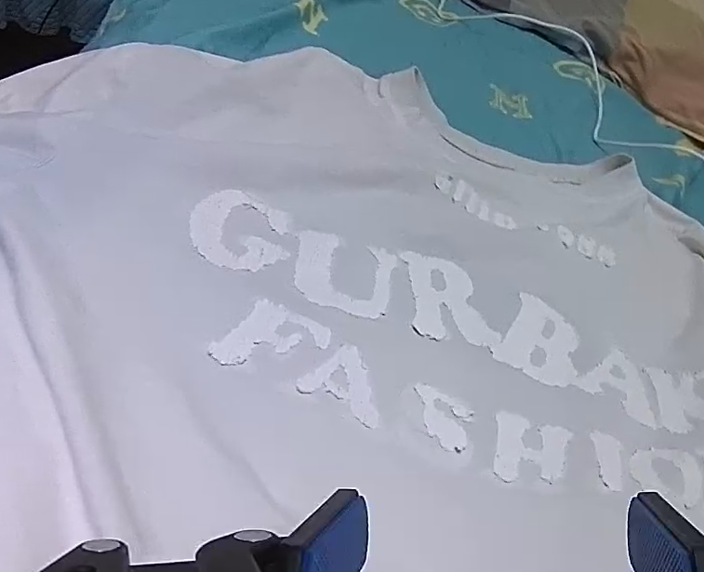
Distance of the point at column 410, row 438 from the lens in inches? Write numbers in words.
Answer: eleven inches
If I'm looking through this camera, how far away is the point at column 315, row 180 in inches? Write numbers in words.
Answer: fifteen inches
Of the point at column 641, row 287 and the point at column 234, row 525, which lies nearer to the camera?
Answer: the point at column 234, row 525
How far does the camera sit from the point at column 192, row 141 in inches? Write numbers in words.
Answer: fifteen inches
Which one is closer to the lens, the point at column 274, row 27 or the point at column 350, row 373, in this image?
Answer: the point at column 350, row 373
